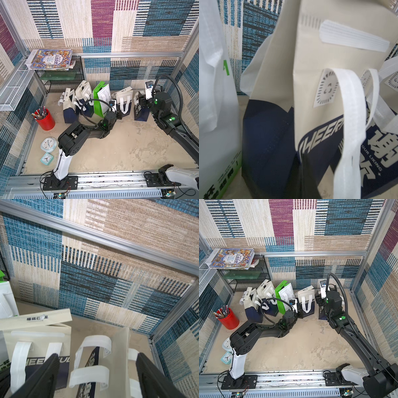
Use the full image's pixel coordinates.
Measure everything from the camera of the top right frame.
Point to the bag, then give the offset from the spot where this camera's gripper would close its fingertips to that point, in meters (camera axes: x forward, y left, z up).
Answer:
(337,56), offset (-0.028, -0.021, 0.073)

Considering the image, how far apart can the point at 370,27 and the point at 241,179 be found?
0.260m

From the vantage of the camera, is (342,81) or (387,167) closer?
(342,81)

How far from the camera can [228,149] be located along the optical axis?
138 millimetres

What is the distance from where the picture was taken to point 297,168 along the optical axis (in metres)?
0.078

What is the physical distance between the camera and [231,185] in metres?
0.188

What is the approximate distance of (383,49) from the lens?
10.1 centimetres

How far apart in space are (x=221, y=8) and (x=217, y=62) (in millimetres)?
294

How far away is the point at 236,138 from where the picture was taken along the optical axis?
148 millimetres

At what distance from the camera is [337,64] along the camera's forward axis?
0.235 feet

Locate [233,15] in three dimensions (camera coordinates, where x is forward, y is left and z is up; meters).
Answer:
(0.288, 0.167, 0.204)

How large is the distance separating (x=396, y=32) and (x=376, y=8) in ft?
0.167

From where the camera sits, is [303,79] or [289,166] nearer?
[303,79]

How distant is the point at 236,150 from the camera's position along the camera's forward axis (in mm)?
156

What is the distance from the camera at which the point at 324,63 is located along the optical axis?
6.4 centimetres

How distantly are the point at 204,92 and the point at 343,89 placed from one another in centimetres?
9.7

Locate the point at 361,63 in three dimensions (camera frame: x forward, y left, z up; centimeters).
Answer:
(9.0, -5.2, 2.8)

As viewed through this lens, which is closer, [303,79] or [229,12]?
[303,79]
